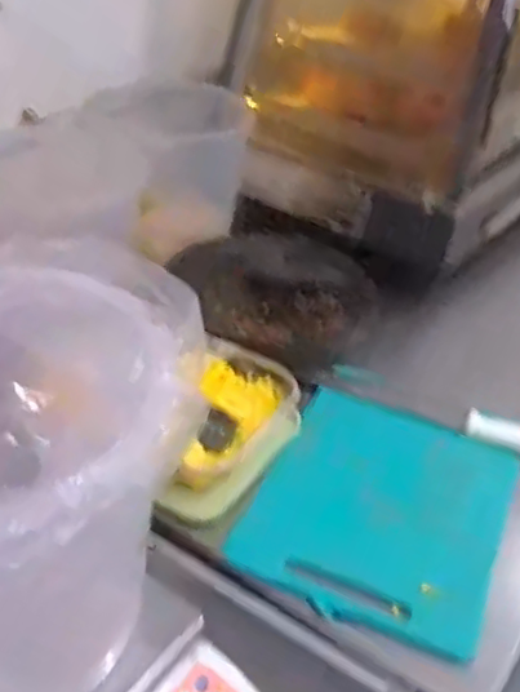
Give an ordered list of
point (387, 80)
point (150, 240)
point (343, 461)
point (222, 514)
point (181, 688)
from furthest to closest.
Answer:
point (387, 80), point (150, 240), point (343, 461), point (222, 514), point (181, 688)

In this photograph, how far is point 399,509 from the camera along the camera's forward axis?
84.2 cm

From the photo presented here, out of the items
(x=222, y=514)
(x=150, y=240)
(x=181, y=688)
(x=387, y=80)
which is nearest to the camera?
(x=181, y=688)

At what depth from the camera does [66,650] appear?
53.6 centimetres

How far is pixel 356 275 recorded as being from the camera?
1158 millimetres

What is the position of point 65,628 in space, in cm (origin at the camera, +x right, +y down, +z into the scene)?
(-12.9, 18.5, 52.4)

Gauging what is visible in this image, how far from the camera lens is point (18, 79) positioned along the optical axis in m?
1.052

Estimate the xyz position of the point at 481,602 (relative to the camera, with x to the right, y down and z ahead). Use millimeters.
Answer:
(208, 240, 756)

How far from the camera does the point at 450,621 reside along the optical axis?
737mm

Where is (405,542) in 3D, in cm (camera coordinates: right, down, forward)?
(14.7, 19.8, 80.8)

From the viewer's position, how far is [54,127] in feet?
3.743

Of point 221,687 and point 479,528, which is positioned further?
point 479,528

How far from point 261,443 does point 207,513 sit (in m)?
0.096

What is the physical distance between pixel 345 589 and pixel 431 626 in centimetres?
8.4

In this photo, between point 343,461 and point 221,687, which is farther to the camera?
point 343,461

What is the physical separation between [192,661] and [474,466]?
41.7 centimetres

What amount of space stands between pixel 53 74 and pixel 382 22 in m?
0.499

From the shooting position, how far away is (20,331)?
0.604 meters

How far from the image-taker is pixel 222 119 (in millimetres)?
1323

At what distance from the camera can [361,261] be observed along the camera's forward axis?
1.173 metres

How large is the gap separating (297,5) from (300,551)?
81.5 cm

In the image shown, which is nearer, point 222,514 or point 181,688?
point 181,688

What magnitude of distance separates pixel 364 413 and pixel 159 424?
518mm
